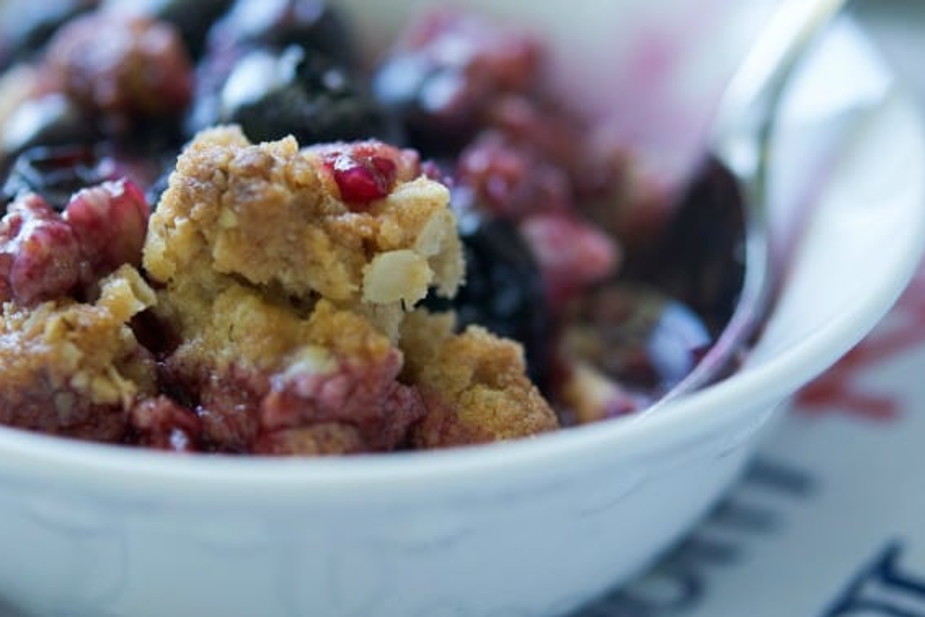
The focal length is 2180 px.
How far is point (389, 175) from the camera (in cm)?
20.2
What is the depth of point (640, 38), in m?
0.277
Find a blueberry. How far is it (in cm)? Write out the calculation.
Position in the image: (289, 98)
Edge pixels: (199, 87), (393, 123)
Size in pixels = sqrt((393 - 199)^2 + (123 - 87)^2) = 197 px
Physical size: about 2.0 cm
Distance from the camera = focal length * physical size / size in pixels = 2180 * 2.0 / 197 = 22.1 cm
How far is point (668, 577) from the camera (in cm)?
23.2
